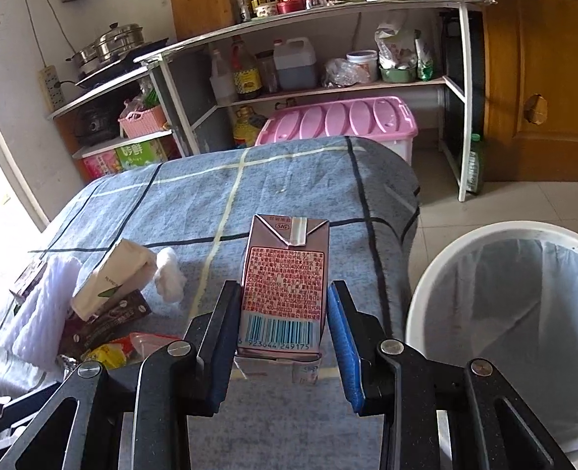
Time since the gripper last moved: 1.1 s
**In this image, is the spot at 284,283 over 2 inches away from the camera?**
yes

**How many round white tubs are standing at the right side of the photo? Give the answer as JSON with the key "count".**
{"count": 1}

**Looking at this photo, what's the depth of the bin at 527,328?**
10.6 inches, roughly.

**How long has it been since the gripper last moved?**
1.1 seconds

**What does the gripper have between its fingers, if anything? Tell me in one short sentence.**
It has a reddish-brown packet with a blue striped section between its fingers.

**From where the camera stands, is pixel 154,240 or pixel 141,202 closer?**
Pixel 154,240, I think.

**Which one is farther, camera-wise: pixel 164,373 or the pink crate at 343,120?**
The pink crate at 343,120 is farther.

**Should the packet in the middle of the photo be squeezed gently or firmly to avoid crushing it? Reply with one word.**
Gently

